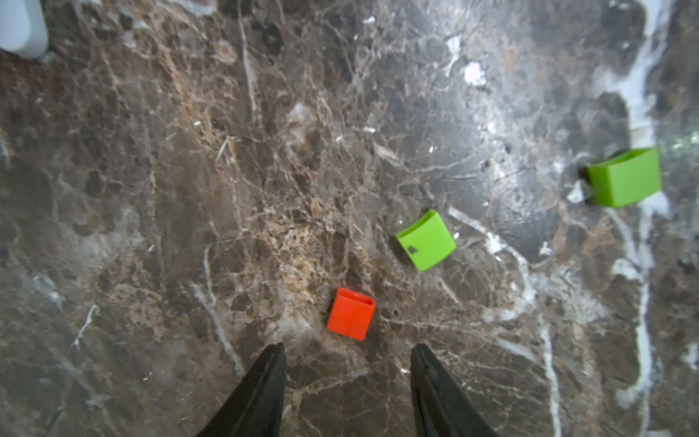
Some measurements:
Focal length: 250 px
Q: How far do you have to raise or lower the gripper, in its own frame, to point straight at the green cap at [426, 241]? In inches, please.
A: up: 1.4
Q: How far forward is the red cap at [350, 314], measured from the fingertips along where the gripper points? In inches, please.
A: 0.6
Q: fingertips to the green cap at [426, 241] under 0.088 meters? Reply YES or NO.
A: YES
